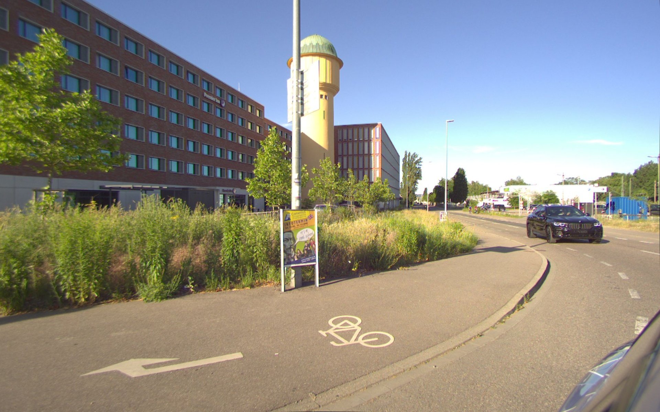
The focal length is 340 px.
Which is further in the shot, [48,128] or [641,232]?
[641,232]

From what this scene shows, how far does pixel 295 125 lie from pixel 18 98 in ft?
28.6

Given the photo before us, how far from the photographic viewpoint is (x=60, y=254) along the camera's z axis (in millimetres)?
4420

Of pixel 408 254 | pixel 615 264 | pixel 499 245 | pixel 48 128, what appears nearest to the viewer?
pixel 408 254

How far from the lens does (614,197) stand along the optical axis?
109ft

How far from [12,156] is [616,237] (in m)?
25.3

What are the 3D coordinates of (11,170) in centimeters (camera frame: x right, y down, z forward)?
(-2411, -234, 2620)

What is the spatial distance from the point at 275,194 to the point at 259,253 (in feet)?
38.0

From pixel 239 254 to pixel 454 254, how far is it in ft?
20.5

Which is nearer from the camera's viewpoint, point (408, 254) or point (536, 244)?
point (408, 254)

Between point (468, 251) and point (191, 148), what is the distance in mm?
44092

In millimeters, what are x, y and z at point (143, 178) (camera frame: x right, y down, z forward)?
(-20540, -2531, 38523)

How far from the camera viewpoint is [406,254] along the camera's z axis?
8.22 m

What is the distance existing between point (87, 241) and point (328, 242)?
455 cm

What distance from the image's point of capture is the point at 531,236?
18444mm

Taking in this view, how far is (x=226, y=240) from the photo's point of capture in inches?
252

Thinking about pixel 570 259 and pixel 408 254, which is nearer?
pixel 408 254

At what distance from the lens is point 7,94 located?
9.62 meters

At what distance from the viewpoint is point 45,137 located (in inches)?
394

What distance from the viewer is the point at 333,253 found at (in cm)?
715

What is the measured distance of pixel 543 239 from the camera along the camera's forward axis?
16.4 metres

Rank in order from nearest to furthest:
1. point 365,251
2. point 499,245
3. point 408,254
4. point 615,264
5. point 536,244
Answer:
point 365,251
point 408,254
point 615,264
point 499,245
point 536,244

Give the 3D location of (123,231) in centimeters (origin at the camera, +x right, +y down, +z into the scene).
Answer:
(-380, 53, 640)
